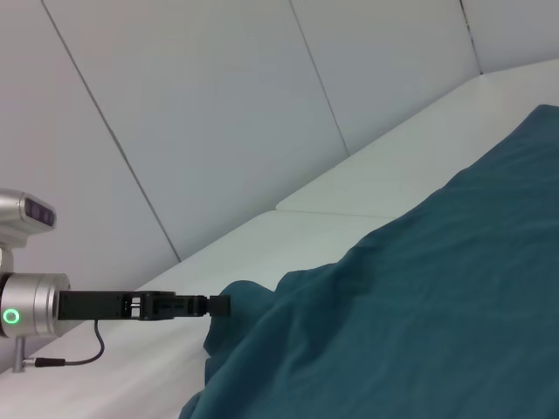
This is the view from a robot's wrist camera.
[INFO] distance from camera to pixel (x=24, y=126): 770 millimetres
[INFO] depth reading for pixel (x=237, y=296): 553 millimetres
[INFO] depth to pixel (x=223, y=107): 906 millimetres
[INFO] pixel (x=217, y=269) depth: 752 millimetres
